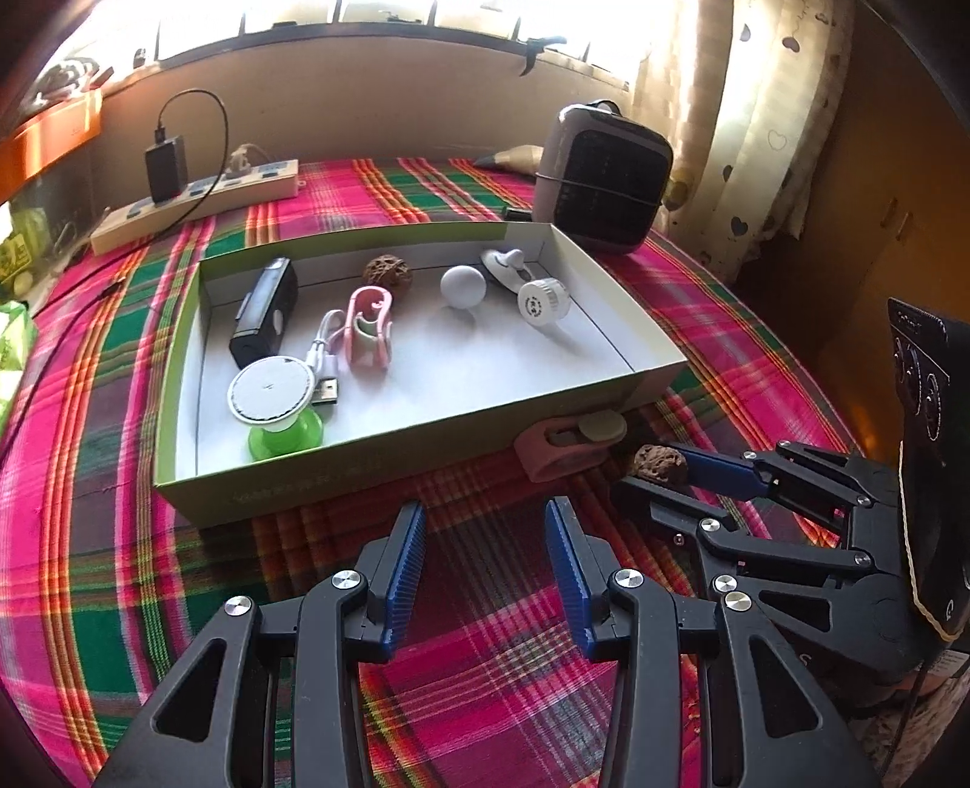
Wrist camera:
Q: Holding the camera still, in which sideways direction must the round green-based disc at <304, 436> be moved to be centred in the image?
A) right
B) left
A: A) right
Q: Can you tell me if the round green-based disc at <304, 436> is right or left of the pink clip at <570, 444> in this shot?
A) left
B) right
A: A) left
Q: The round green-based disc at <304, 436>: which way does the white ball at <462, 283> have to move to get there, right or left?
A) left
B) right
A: A) left
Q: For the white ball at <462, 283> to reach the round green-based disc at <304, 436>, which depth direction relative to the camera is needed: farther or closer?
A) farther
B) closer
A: B) closer
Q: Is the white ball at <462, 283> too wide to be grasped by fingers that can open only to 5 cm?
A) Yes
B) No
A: B) No
